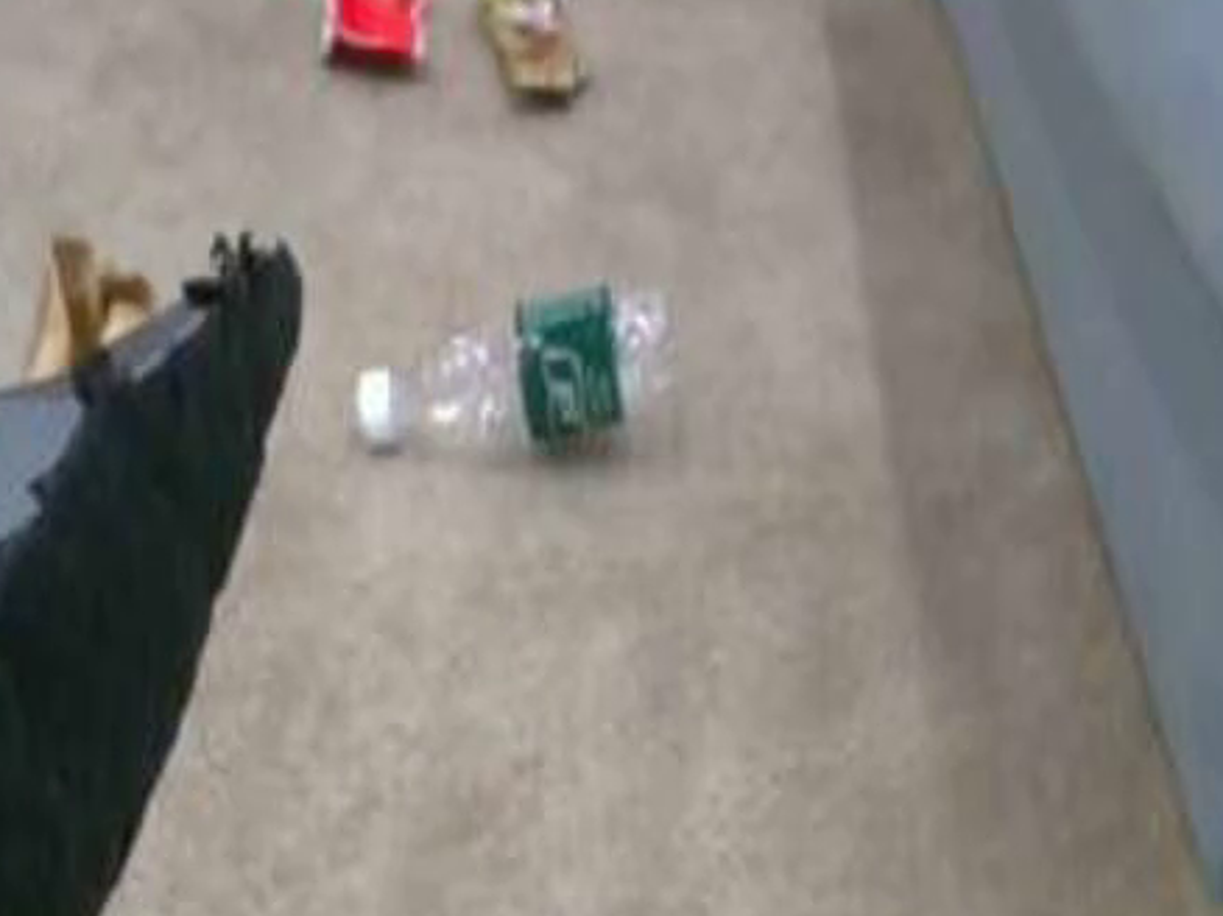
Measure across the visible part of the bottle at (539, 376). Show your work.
Actual size ~ 17.7 cm
Edge pixels: (355, 408), (668, 354)
Apparent size = sqrt((668 - 355)**2 + (408 - 354)**2) = 318 px
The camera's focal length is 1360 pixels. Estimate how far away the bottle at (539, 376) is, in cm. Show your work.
Depth = focal length * actual size / apparent size = 1360 * 17.7 / 318 = 75.7 cm
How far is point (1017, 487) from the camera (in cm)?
79.6
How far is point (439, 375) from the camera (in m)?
0.78
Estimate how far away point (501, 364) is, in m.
0.78
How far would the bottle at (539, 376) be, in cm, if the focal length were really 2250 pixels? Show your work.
Depth = focal length * actual size / apparent size = 2250 * 17.7 / 318 = 125.2 cm
